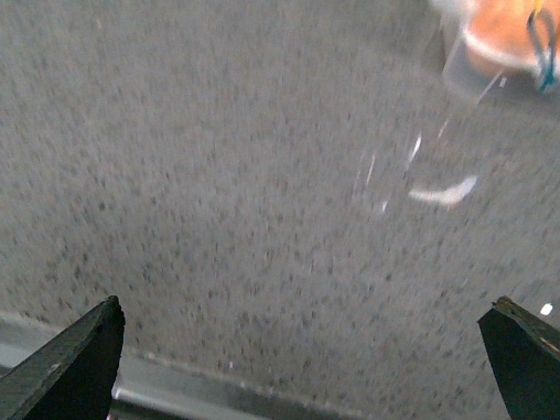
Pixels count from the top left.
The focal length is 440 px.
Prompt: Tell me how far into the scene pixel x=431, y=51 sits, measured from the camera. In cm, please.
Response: 29.7

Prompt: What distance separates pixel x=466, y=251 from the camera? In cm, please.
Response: 20.0

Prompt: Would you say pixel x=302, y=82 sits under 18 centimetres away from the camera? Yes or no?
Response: No.

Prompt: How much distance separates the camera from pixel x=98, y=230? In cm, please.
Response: 18.1

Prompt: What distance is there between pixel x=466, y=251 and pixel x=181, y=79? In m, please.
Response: 0.173

